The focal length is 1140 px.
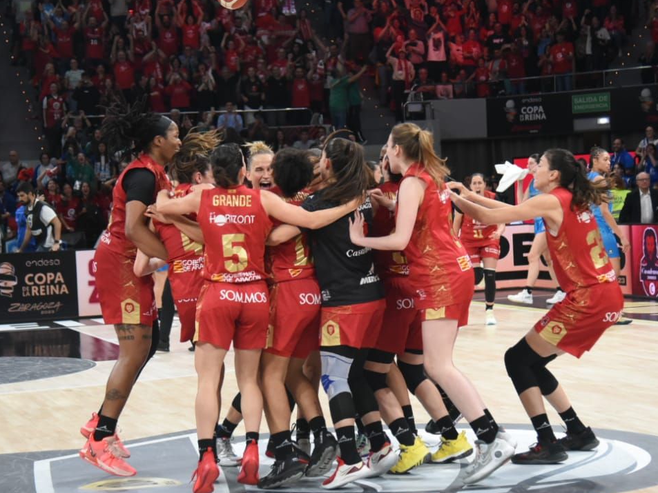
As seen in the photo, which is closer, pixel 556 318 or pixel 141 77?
pixel 556 318

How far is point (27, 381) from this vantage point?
10.7 m

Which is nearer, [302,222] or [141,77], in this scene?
[302,222]

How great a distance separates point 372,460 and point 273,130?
617 inches

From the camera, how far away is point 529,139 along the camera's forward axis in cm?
2355

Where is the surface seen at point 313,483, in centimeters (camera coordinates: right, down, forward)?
(-9, 132, 634)

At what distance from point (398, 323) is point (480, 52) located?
18.6 metres

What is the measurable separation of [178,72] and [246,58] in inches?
66.4

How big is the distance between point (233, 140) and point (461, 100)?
16.8 feet

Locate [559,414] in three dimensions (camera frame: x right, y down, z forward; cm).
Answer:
(137, 100, 685)

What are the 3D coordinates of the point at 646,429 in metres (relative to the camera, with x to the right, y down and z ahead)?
(2.08, 1.20, 7.57)

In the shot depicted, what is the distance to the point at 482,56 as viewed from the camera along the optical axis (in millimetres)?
24342

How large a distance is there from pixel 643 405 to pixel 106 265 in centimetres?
414

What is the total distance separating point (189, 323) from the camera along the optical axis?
22.1 ft

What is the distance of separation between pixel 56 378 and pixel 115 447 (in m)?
4.34

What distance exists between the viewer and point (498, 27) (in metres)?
24.9

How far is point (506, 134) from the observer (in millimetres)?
23228

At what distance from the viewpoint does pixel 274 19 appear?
24.7 metres

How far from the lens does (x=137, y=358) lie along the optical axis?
6.71m

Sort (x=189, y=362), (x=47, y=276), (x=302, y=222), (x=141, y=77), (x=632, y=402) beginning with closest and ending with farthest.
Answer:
(x=302, y=222) → (x=632, y=402) → (x=189, y=362) → (x=47, y=276) → (x=141, y=77)

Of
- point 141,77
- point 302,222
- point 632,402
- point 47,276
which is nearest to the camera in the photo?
point 302,222

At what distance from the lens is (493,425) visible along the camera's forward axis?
622 cm

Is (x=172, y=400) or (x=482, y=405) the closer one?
(x=482, y=405)
